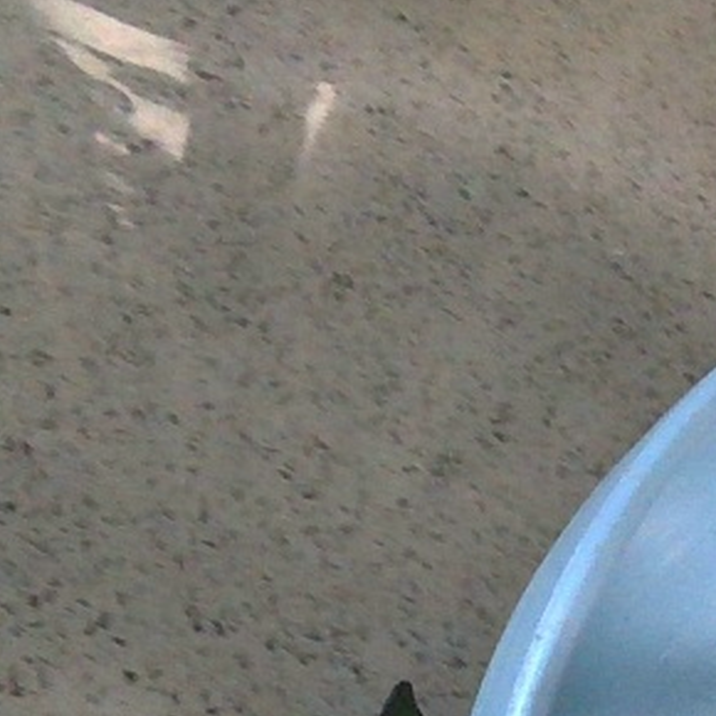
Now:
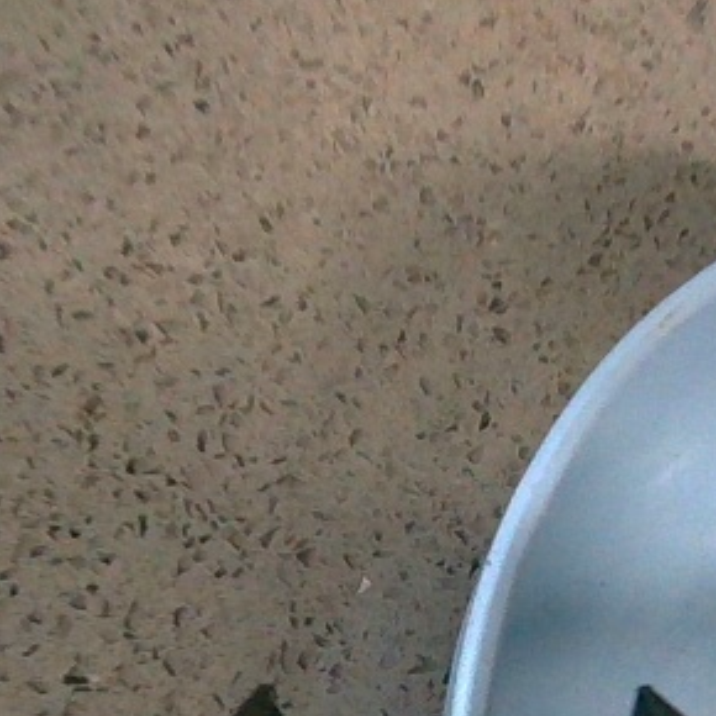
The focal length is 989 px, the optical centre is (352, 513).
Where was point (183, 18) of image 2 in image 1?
[673, 312]
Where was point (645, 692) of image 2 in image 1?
on the gripper
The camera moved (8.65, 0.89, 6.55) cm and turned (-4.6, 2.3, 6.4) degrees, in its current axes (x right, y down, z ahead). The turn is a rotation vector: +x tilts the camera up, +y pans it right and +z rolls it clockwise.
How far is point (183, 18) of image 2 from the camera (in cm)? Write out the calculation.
Same point in image 1: (673, 312)
Lens distortion: small
With the camera's turn undone = (673, 312) rotated by (4.6, -2.3, -6.4) degrees = (607, 198)
Shift in x = 607 − 183 = 424 px
Pixels from centre = 607 − 352 = 255 px
Depth = (focal length × move right − pixels from centre × move ahead) / shift = (989 × 8.65 − 255 × 6.55) / 424 = (8554.85 − 1670.25) / 424 = 6884.6 / 424 = 16.2 cm
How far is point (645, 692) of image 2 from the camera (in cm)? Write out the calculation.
Same point in image 1: it moves with the camera, so can't triangulate
Depth by eye ≈ 9.7 cm
